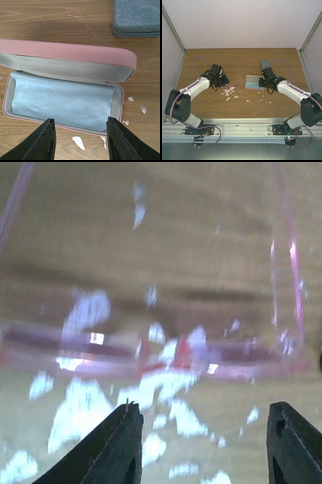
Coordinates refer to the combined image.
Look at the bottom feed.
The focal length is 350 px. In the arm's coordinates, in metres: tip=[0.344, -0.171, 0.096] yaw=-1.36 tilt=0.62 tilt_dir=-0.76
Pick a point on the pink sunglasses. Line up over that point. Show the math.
Pink sunglasses: at (230, 371)
Where the gripper would land: (116, 357)
Gap right in the image ≈ 0.066 m
Gap up in the image ≈ -0.018 m
Image right, in the arm's axes = (cos(yaw), sin(yaw)) = (cos(-1.36), sin(-1.36)) = (0.209, -0.978)
Image up, in the arm's axes = (-sin(yaw), cos(yaw)) = (0.978, 0.209)
Move = gap right * image right + gap up * image up = 0.066 * (0.209, -0.978) + (-0.018) * (0.978, 0.209) = (-0.004, -0.068) m
Target = tip + move = (0.344, -0.171) + (-0.004, -0.068) = (0.340, -0.239) m
Length of the move = sqrt((-0.004)^2 + (-0.068)^2) = 0.068 m
Lined up already (within 0.02 m)? 0.068 >= 0.02, so no
